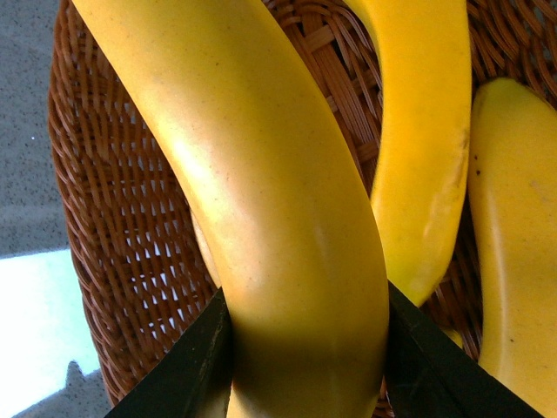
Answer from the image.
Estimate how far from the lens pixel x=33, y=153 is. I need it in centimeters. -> Looking through the camera, pixel x=33, y=153 is about 26.0 centimeters away.
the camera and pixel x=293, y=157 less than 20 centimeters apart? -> Yep
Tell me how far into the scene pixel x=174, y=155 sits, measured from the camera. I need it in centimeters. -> The camera is separated from pixel x=174, y=155 by 7.8 centimeters.
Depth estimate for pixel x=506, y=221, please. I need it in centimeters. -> The distance between the lens and pixel x=506, y=221 is 11.5 centimeters.
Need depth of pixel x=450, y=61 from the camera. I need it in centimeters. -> In this image, the depth of pixel x=450, y=61 is roughly 11.2 centimeters.
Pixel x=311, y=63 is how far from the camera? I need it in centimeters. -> Along the camera's viewing axis, pixel x=311, y=63 is 16.8 centimeters out.
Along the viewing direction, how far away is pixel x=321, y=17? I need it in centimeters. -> Pixel x=321, y=17 is at a depth of 16.6 centimeters.
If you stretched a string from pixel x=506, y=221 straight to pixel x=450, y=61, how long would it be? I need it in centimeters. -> The Euclidean distance from pixel x=506, y=221 to pixel x=450, y=61 measures 5.6 centimeters.
